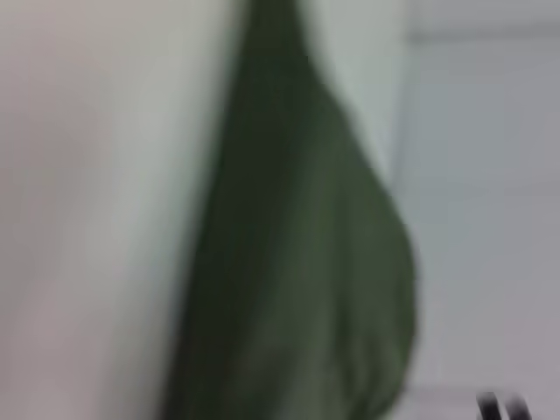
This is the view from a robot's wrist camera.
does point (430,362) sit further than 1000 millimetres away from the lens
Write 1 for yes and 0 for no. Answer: 0
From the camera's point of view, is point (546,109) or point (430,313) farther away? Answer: Point (546,109).
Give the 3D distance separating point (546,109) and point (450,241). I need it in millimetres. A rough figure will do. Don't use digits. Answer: Three hundred forty-three millimetres.
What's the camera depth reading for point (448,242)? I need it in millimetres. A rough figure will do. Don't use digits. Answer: Nine hundred twenty-six millimetres.
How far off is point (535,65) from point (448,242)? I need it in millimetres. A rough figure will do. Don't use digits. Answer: Four hundred forty-seven millimetres.
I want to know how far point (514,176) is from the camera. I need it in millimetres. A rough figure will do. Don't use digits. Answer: Nine hundred sixty-eight millimetres.
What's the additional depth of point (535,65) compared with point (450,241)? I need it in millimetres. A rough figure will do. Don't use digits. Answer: One hundred sixty-one millimetres.
